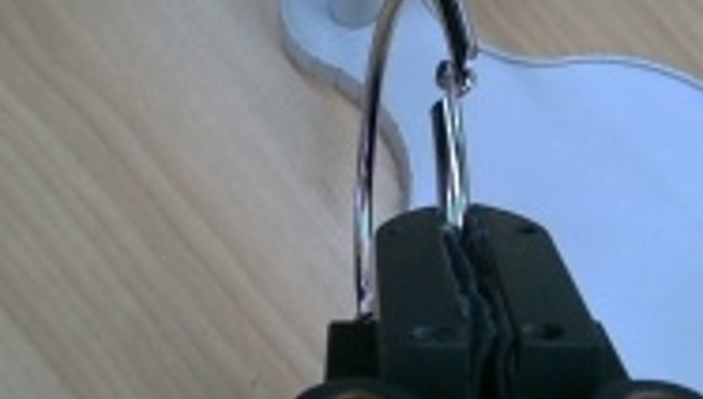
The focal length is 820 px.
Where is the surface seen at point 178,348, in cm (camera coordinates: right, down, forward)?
(-6.2, 5.3, 29.3)

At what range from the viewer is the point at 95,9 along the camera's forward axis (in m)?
0.330

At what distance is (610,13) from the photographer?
34.9cm

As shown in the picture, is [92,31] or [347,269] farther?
[92,31]

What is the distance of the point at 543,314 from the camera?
0.086 m

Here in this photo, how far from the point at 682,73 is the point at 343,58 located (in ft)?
0.455

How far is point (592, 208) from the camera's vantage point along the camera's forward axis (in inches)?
12.17

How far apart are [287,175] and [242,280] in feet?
0.145

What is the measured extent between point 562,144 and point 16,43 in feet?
0.706

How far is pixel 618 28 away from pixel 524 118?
0.068 meters

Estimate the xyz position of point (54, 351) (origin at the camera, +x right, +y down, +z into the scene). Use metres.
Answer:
(-0.104, 0.054, 0.290)

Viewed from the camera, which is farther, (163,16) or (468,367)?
(163,16)

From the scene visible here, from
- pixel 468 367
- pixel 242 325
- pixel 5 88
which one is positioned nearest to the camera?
pixel 468 367

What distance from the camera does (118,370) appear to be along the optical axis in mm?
289

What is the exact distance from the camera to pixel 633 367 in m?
0.290

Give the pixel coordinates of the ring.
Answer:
(407, 118)

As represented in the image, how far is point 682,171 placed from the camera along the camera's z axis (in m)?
0.318

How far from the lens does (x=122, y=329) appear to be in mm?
294
